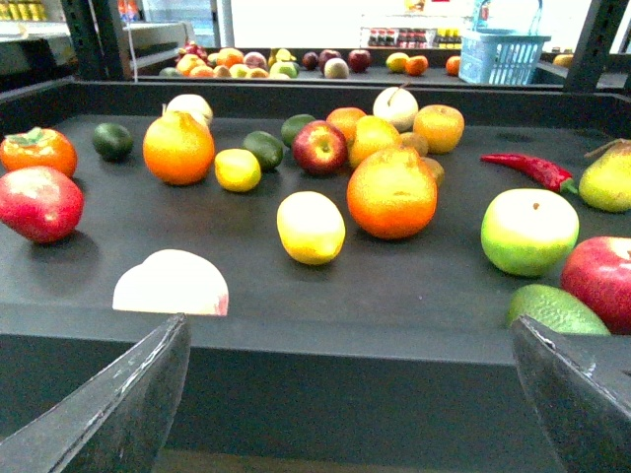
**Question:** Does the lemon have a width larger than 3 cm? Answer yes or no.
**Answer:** yes

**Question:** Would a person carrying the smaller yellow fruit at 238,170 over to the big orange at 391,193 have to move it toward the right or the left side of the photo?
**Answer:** right

